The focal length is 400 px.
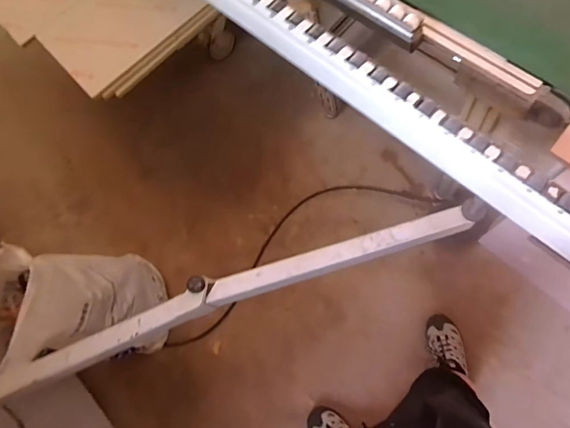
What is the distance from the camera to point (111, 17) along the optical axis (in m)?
1.49

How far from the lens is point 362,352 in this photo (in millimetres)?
1427

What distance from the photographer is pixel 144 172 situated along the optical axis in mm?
1693

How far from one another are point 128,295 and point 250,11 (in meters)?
0.91

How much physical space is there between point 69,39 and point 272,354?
1.32 m

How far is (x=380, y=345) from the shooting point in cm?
142.3

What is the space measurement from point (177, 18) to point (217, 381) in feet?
4.39

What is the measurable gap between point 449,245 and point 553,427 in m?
0.62

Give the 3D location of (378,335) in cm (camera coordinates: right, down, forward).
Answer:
(33.5, 42.5, 142.8)

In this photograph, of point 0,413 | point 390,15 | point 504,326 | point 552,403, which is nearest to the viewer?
point 390,15

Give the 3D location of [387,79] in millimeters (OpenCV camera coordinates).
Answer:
(173, -227, 643)

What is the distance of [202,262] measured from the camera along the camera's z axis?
1556 mm

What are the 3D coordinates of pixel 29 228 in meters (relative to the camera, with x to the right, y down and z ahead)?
(-0.953, 0.046, 1.644)

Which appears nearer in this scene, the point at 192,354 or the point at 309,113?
the point at 192,354

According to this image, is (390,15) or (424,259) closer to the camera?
(390,15)

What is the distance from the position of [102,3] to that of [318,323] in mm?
1400

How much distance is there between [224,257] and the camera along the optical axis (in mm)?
1555

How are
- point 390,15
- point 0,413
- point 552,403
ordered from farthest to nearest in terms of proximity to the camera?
point 552,403, point 0,413, point 390,15

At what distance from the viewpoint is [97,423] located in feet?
4.42

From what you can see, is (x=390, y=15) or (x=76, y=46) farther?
(x=76, y=46)

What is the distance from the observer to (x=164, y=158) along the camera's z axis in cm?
170.2

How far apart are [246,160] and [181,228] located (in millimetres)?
368

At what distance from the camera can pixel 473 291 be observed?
1.43 m
